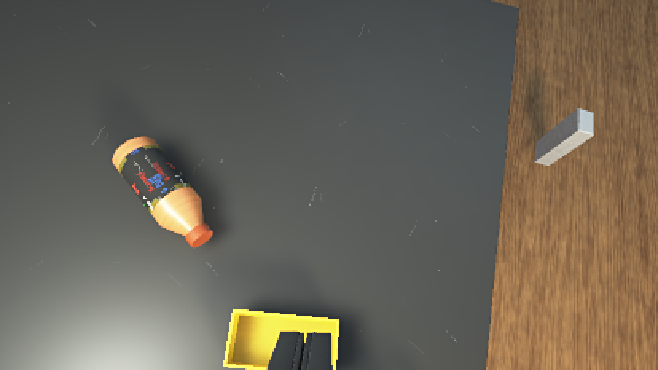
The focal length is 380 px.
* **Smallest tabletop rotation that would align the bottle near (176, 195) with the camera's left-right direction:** 49°
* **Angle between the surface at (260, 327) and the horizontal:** 0°
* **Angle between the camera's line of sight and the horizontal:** 66°
